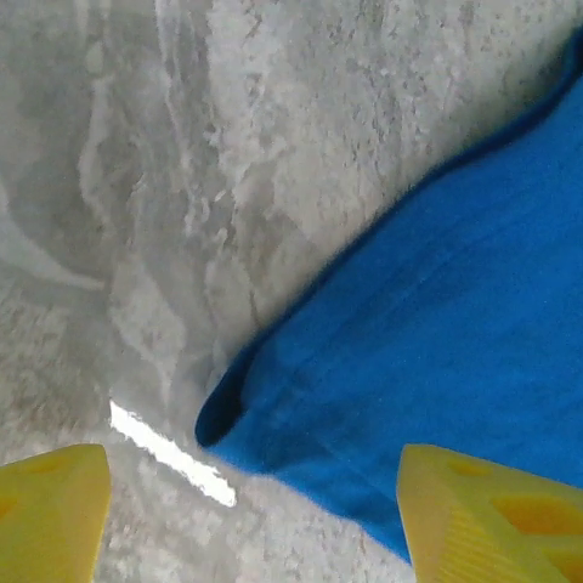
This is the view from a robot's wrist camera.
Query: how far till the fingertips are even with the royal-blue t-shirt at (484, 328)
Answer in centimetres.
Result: roughly 3.2 centimetres
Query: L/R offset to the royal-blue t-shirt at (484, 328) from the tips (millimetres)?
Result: right: 56 millimetres
